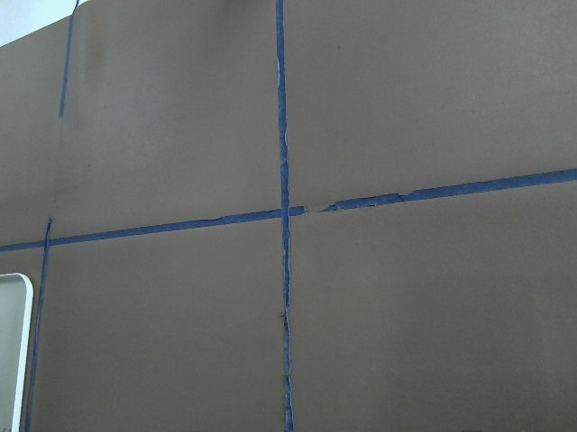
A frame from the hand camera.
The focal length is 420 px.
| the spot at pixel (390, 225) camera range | 411 millimetres |
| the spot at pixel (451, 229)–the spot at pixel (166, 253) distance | 337 millimetres |
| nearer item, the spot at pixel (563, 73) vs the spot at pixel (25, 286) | the spot at pixel (563, 73) |
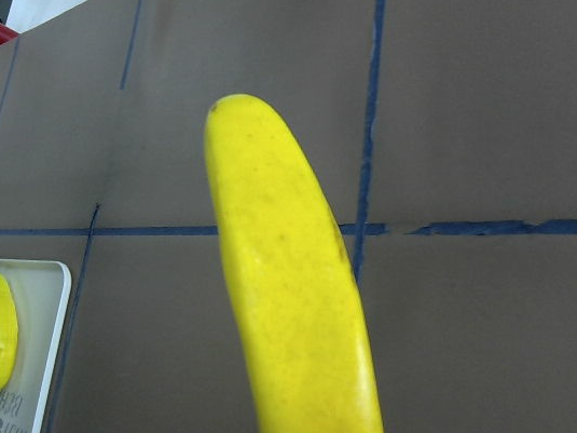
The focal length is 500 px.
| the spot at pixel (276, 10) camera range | 555 millimetres |
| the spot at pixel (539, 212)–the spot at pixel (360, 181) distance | 144 millimetres |
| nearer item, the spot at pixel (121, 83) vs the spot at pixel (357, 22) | the spot at pixel (357, 22) |
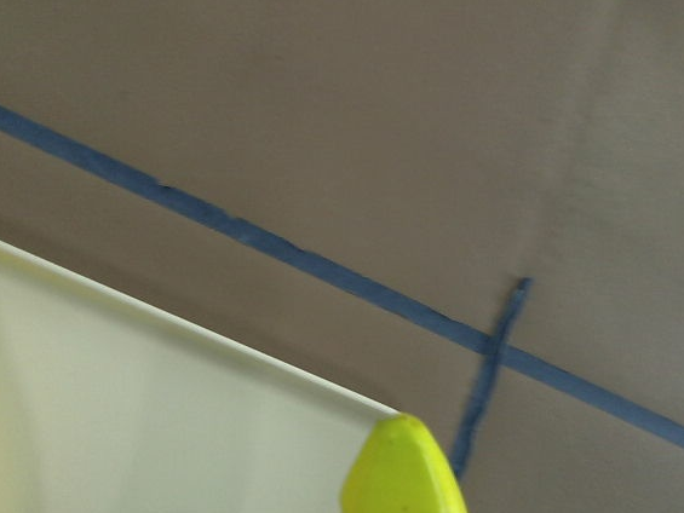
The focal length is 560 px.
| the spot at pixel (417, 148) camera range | 271 millimetres |
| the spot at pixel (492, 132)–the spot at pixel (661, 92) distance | 101 millimetres |
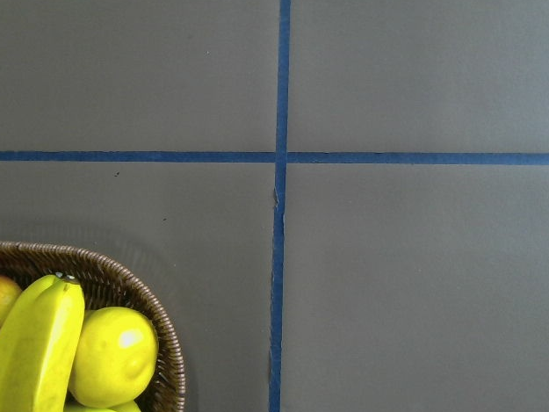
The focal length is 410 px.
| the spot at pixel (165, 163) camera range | 388 millimetres |
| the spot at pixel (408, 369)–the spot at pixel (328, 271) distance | 109 millimetres |
